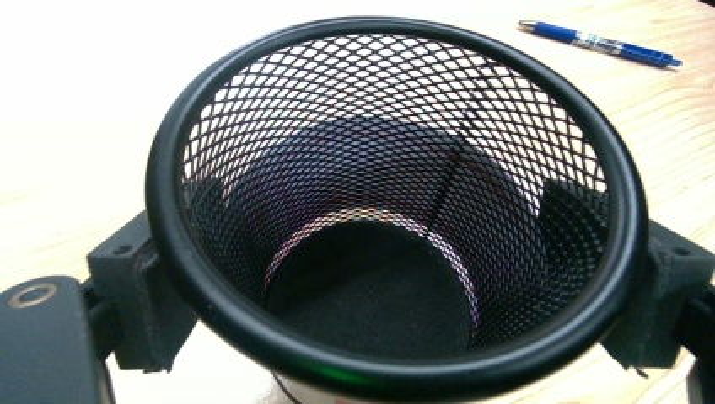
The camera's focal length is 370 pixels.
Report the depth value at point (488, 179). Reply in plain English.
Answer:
In camera coordinates, point (488, 179) has a depth of 11.6 cm.
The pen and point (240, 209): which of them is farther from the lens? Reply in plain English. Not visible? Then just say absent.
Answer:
Comparing how far the pen and point (240, 209) are from the camera, the farther is the pen.
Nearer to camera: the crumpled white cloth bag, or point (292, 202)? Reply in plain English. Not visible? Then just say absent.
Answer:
absent
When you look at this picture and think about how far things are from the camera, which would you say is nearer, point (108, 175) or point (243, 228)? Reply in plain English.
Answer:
Comparing how far point (108, 175) and point (243, 228) are from the camera, the nearer is point (243, 228).
